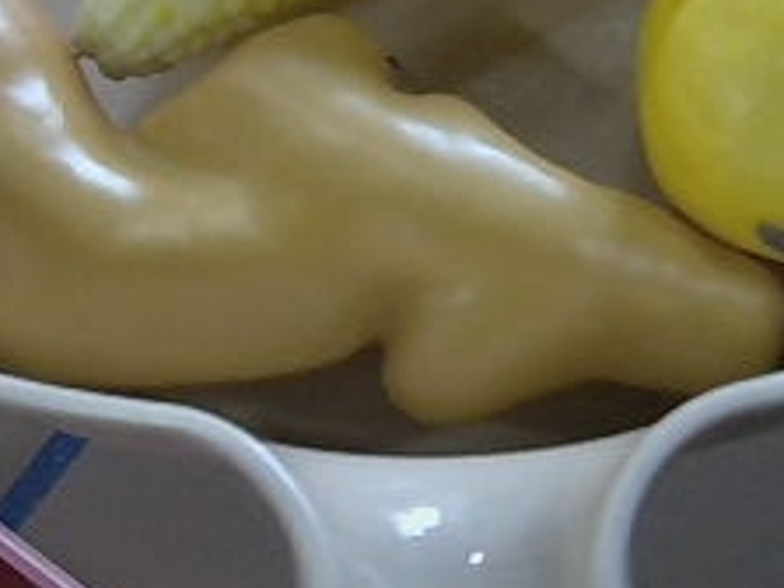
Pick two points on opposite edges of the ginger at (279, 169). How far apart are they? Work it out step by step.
Real span ≈ 4.1 cm
Endpoints: (237, 378), (310, 18)
Span in the image = √((310 - 237)² + (378 - 18)²) = 367 px
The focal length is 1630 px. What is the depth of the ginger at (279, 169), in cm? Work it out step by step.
Depth = focal length · real span / span in the image = 1630 · 4.1 / 367 = 18.2 cm
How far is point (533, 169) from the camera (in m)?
0.173
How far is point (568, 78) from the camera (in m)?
0.205
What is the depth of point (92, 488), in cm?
48.3
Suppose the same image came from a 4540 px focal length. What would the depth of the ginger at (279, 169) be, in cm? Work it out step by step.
Depth = focal length · real span / span in the image = 4540 · 4.1 / 367 = 50.7 cm
